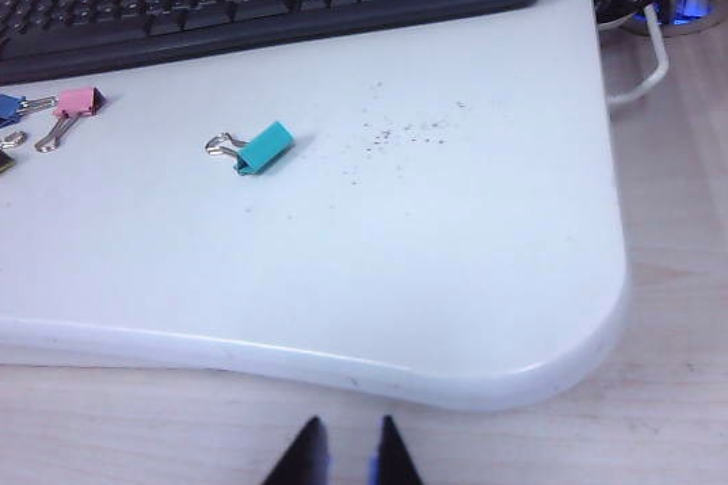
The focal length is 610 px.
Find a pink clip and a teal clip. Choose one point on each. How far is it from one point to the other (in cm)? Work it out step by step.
Pink clip: pixel (82, 102), depth ≈ 36.2 cm
Teal clip: pixel (256, 153), depth ≈ 27.7 cm
Difference across the image ≈ 12.8 cm
Depth difference = 36.2 − 27.7 = 8.5 cm
Straight-line distance = √(difference across the image² + depth difference²) = √(12.8² + 8.5²) = 15.4 cm
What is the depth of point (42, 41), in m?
0.416
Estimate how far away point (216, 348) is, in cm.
21.2
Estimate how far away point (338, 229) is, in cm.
24.1
